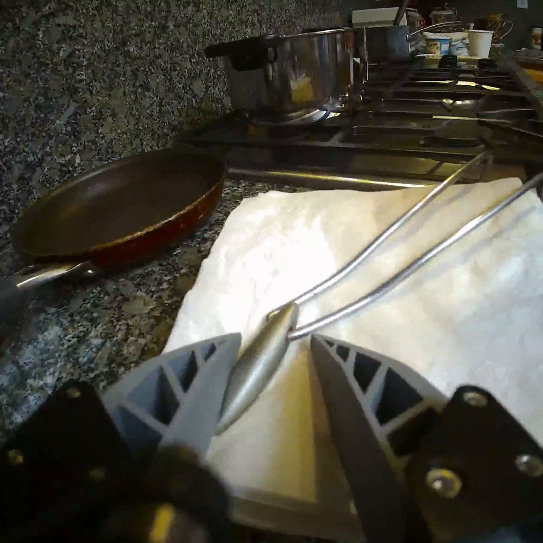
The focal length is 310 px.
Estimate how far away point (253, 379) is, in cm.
10.5
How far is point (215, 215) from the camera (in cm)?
30.6
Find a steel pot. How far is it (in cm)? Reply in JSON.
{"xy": [281, 76], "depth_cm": 35.2}
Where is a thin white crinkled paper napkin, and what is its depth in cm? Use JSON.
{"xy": [497, 315], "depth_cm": 10.8}
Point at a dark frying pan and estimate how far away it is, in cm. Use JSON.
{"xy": [108, 219], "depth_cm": 30.6}
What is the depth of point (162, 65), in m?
0.463
